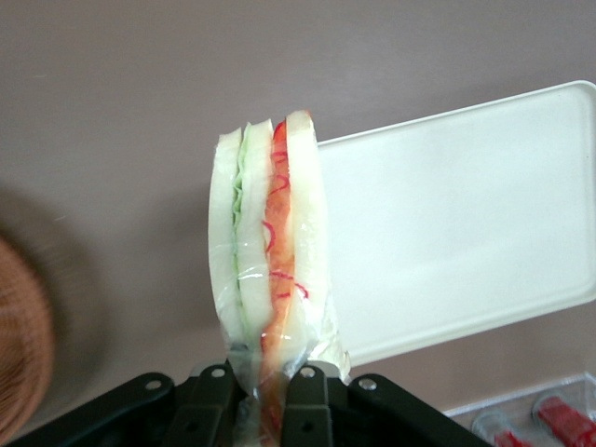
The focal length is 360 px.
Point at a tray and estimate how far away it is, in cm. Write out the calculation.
Pixel: (465, 213)
Endpoints: (444, 113), (495, 327)
Size in pixels = √((495 − 444)² + (327 − 113)²) = 220 px
Real size ≈ 27.2 cm
Distance = focal length × real size ÷ size in pixels = 360 × 27.2 ÷ 220 = 44.5 cm
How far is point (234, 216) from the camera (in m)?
0.135
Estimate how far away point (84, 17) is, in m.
0.345
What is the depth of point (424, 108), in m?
0.392
